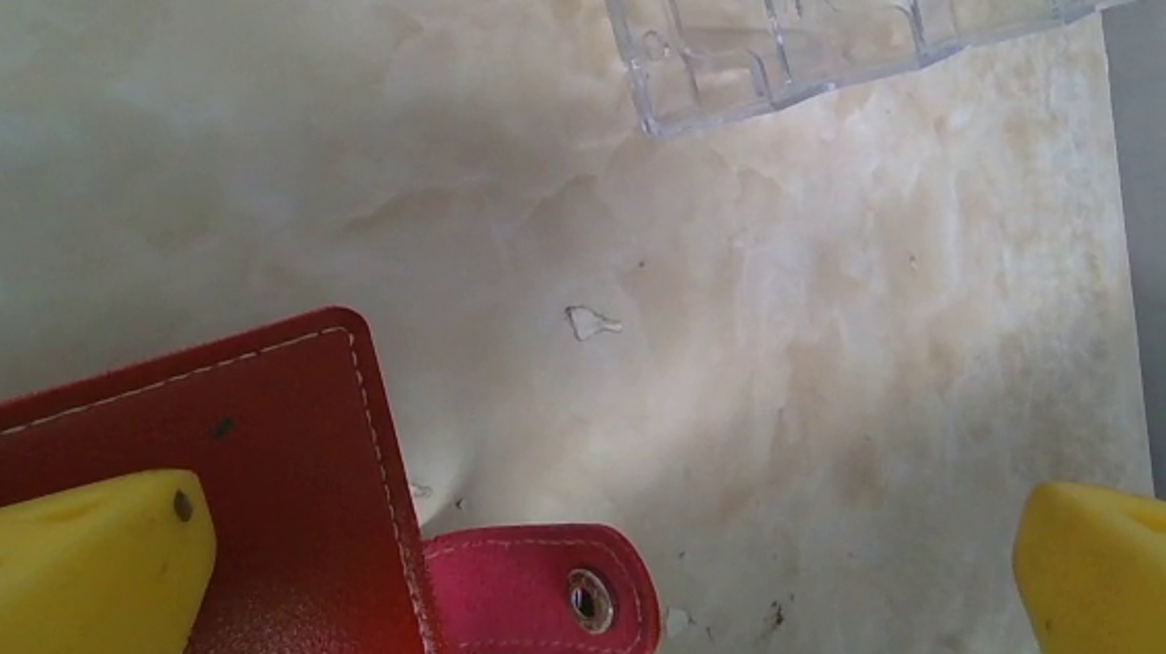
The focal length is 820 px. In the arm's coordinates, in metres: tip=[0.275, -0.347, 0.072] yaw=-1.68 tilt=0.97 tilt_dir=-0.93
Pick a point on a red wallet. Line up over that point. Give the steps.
Red wallet: at (332, 607)
Where the gripper would land: (424, 478)
Error right in the picture ≈ -0.013 m
Error up in the picture ≈ -0.016 m
Picture right, in the arm's axes = (cos(yaw), sin(yaw)) = (cos(-1.68), sin(-1.68)) = (-0.109, -0.994)
Picture up, in the arm's axes = (-sin(yaw), cos(yaw)) = (0.994, -0.109)
Move = error right * picture right + error up * picture up = -0.013 * (-0.109, -0.994) + (-0.016) * (0.994, -0.109) = (-0.014, 0.015) m
Goal = tip + move = (0.275, -0.347) + (-0.014, 0.015) = (0.261, -0.332) m
Length of the move = sqrt((-0.014)^2 + 0.015^2) = 0.021 m
Lined up already (within 0.02 m)? 0.021 >= 0.02, so no
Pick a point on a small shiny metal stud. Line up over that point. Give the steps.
Small shiny metal stud: at (589, 597)
Where the gripper would land: (424, 478)
Error right in the picture ≈ 0.019 m
Error up in the picture ≈ -0.018 m
Picture right, in the arm's axes = (cos(yaw), sin(yaw)) = (cos(-1.68), sin(-1.68)) = (-0.109, -0.994)
Picture up, in the arm's axes = (-sin(yaw), cos(yaw)) = (0.994, -0.109)
Move = error right * picture right + error up * picture up = 0.019 * (-0.109, -0.994) + (-0.018) * (0.994, -0.109) = (-0.020, -0.017) m
Goal = tip + move = (0.275, -0.347) + (-0.020, -0.017) = (0.255, -0.364) m
Length of the move = sqrt((-0.020)^2 + (-0.017)^2) = 0.026 m
Lined up already (within 0.02 m)? 0.026 >= 0.02, so no
